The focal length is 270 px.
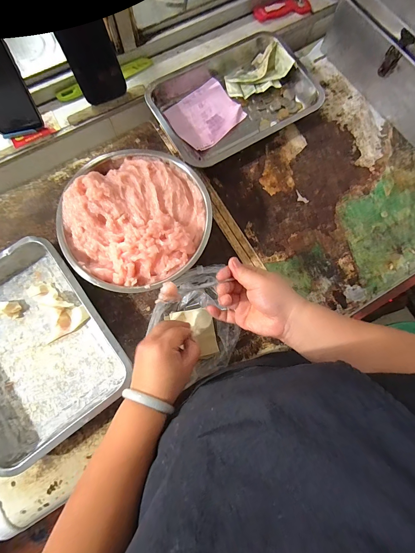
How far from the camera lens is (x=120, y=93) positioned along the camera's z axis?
52.1cm

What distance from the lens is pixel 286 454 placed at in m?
0.185

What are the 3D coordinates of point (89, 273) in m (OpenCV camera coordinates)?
(-0.177, -0.004, 0.403)

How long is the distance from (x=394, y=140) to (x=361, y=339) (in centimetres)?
47.0

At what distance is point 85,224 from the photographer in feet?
1.341

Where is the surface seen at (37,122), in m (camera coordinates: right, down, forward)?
(-0.311, -0.282, 0.493)

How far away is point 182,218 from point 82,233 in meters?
0.154

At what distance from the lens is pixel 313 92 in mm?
532

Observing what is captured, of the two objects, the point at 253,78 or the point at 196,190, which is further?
the point at 253,78

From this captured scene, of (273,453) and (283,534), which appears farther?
(273,453)

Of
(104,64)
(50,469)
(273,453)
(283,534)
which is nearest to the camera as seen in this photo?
(283,534)

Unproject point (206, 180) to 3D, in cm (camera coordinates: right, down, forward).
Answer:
(-0.2, -18.9, 53.1)

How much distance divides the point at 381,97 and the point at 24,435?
902mm

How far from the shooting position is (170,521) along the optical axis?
0.185 m

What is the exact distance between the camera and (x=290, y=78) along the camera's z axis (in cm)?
56.5

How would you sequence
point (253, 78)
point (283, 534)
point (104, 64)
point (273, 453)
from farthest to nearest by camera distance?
point (253, 78)
point (104, 64)
point (273, 453)
point (283, 534)

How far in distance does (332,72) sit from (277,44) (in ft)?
0.481

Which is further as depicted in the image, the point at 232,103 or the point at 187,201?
the point at 232,103

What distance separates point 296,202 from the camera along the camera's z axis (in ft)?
1.726

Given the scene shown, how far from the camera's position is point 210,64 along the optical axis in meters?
0.564

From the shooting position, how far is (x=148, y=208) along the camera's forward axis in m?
0.422

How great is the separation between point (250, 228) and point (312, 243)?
0.393 feet

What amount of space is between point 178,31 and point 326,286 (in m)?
0.587
